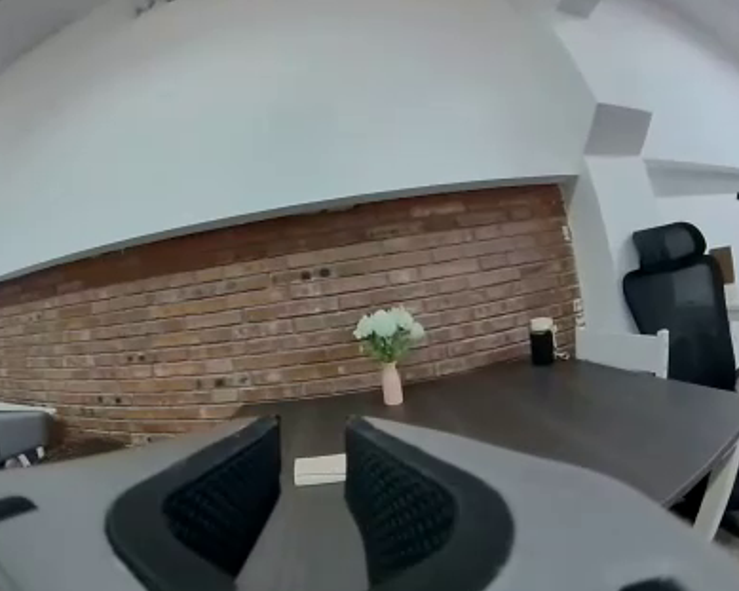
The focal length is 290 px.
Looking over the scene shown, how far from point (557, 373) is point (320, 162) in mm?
1029

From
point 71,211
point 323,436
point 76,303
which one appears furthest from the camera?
point 76,303

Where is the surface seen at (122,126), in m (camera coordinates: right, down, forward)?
(-0.987, -0.701, 0.789)

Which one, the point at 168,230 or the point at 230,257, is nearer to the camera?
the point at 168,230

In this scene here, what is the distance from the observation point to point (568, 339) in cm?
114.1

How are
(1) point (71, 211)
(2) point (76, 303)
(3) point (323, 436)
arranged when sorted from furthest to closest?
(2) point (76, 303)
(1) point (71, 211)
(3) point (323, 436)

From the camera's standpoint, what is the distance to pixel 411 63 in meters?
0.942

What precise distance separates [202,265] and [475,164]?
3.534 feet

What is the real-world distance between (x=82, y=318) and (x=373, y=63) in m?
1.643

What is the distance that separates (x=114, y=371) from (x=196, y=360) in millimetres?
414

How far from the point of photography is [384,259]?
1.053m

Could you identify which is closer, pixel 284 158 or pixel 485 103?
pixel 284 158

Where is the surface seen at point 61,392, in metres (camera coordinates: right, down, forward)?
(-1.407, 0.499, 0.850)

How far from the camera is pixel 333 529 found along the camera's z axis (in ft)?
1.209

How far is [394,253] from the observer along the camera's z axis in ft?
3.473

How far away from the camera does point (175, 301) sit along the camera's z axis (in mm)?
948

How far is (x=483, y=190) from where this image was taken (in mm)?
1112

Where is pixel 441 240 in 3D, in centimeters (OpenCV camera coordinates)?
(27.5, -20.5, 108.3)

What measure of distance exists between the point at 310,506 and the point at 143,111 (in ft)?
4.684

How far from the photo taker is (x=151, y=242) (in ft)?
3.072

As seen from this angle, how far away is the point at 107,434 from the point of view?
88.2 cm

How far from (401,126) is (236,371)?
3.523 ft

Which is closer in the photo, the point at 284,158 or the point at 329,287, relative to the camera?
the point at 284,158
